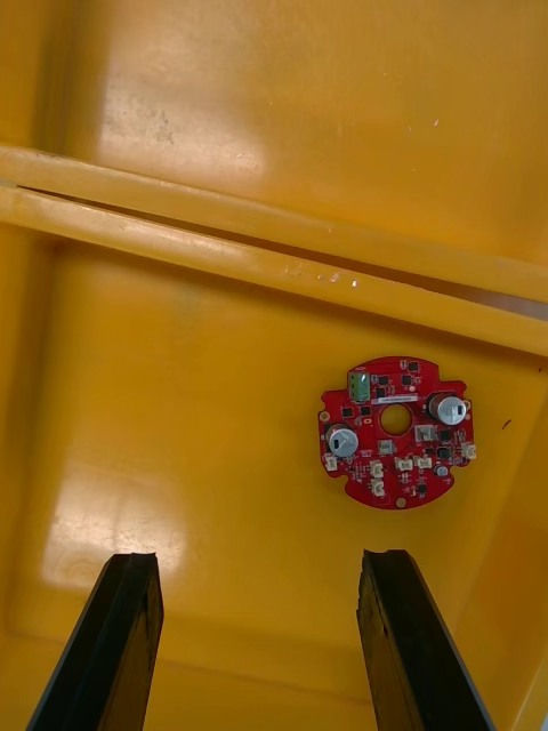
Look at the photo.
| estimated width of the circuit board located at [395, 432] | 8.9 centimeters. |
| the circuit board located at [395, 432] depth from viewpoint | 26.9 centimeters. |
